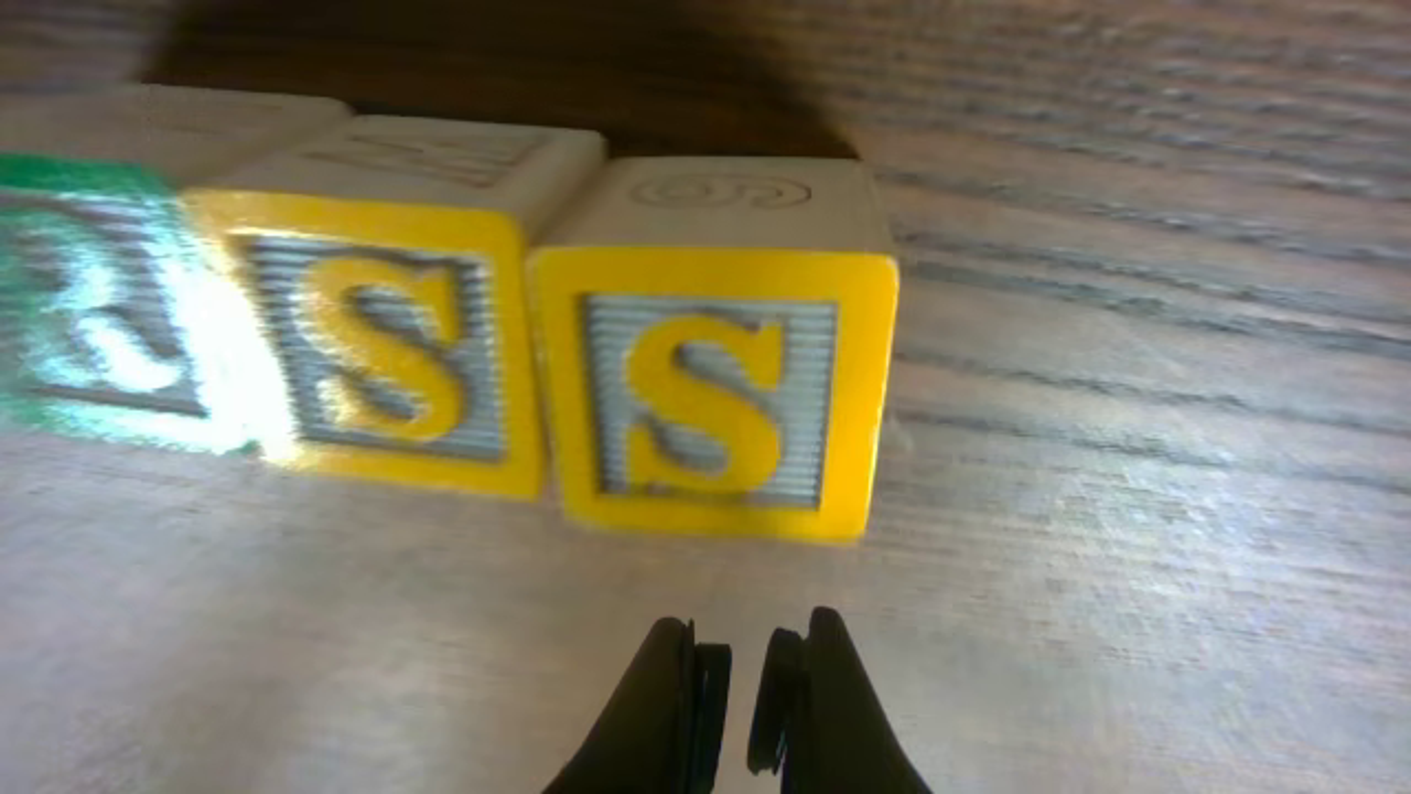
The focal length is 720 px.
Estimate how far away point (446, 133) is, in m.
0.079
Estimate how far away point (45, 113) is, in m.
0.072
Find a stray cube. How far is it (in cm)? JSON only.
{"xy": [713, 272], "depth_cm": 5.8}
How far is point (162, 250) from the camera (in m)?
0.063
